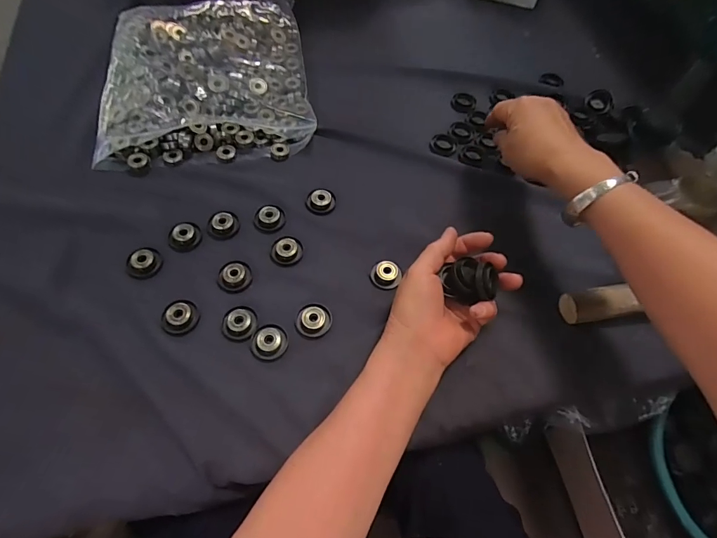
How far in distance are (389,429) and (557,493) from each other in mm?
628

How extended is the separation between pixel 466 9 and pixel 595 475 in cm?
76.7

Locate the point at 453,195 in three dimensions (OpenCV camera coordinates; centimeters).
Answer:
(10.8, -8.3, 46.0)

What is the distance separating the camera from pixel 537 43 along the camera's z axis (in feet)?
2.13

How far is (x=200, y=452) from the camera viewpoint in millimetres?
317

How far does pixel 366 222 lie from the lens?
0.45 m

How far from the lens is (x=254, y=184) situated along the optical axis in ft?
1.51

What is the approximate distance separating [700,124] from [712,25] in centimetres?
9.6

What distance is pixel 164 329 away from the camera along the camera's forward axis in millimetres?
369

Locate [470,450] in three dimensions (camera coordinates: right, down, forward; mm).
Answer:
(121, 196, 437)

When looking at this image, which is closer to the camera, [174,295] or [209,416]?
[209,416]

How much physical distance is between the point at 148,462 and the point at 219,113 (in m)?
0.38

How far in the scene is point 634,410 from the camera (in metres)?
0.55

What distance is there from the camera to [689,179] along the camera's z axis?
0.45m

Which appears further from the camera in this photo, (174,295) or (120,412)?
(174,295)

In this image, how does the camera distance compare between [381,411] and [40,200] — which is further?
[40,200]

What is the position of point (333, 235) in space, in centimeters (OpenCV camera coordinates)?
(-2.7, -3.6, 43.5)

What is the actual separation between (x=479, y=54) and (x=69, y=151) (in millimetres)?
606

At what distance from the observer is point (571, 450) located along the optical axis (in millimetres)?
633

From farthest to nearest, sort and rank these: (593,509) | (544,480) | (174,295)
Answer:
1. (544,480)
2. (593,509)
3. (174,295)

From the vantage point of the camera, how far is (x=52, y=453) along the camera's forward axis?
295 mm

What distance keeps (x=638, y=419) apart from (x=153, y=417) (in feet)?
1.96

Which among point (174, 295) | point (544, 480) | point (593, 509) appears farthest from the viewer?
point (544, 480)
